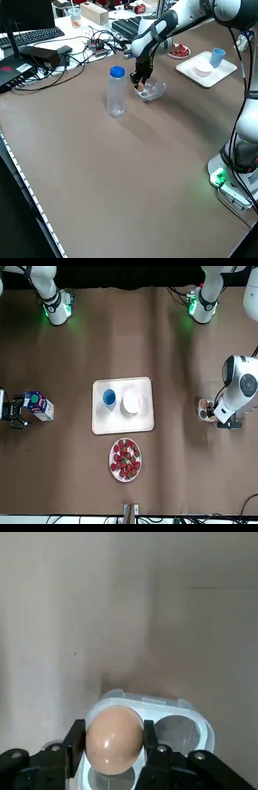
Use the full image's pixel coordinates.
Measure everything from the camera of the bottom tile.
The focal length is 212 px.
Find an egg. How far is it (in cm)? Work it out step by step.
Position in the image: (113, 738)
Edges: (113, 774), (115, 706)
Size in pixels = √((115 - 113)² + (774 - 706)²) = 68 px
Physical size ≈ 4.3 cm
Depth = focal length × physical size / size in pixels = 212 × 4.3 / 68 = 13.4 cm
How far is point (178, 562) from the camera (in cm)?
18.0
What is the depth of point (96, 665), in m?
0.196
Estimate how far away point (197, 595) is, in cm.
18.4
